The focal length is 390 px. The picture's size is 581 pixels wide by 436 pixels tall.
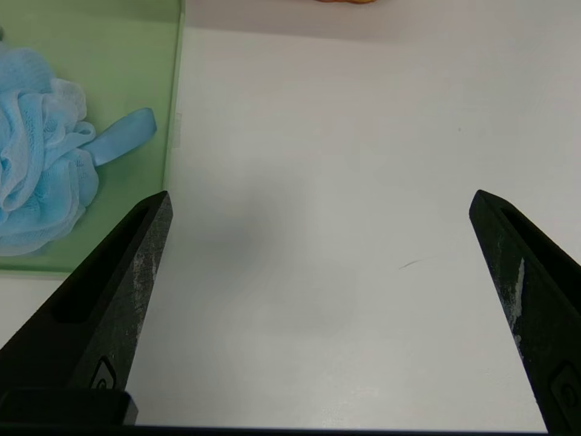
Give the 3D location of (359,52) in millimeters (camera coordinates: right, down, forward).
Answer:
(64, -153, 365)

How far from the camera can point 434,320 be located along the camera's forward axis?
1.036ft

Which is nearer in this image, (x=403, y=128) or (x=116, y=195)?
(x=116, y=195)

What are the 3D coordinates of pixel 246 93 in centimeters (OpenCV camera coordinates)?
(-3.8, -10.9, 34.5)

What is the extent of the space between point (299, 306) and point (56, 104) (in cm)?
21.8

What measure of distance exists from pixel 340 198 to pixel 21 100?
0.232 metres

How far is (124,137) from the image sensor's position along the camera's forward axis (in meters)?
0.291

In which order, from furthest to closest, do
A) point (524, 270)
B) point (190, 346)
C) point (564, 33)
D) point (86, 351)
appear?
point (564, 33), point (190, 346), point (524, 270), point (86, 351)

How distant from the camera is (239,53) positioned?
0.353m

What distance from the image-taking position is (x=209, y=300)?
30.3 centimetres

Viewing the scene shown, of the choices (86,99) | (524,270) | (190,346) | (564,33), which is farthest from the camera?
(564,33)

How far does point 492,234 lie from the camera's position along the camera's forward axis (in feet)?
0.343

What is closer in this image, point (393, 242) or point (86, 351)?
point (86, 351)

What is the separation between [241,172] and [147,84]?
0.366 ft

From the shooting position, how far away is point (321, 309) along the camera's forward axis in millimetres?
309

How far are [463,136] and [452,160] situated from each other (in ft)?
0.090

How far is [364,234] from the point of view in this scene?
0.326 metres

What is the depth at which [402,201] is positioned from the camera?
0.336 metres

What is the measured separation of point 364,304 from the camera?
313 millimetres

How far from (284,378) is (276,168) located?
16.7 cm

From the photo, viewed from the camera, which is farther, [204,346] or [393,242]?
[393,242]

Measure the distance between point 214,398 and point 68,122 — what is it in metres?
0.215

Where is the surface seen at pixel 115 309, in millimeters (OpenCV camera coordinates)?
(-35, 18, 78)
